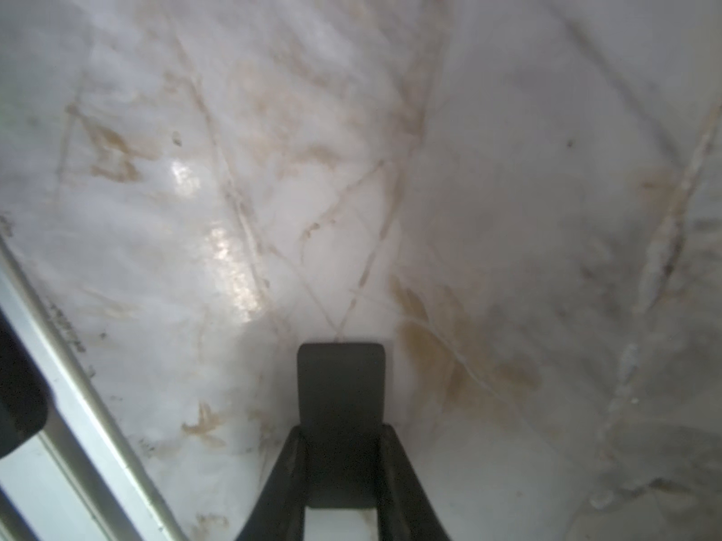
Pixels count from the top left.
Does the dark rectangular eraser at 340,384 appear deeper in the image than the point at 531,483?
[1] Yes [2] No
2
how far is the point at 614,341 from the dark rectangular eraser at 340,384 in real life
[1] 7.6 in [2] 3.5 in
2
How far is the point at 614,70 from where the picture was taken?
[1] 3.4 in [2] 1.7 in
1
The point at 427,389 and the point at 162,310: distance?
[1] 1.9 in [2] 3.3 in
2
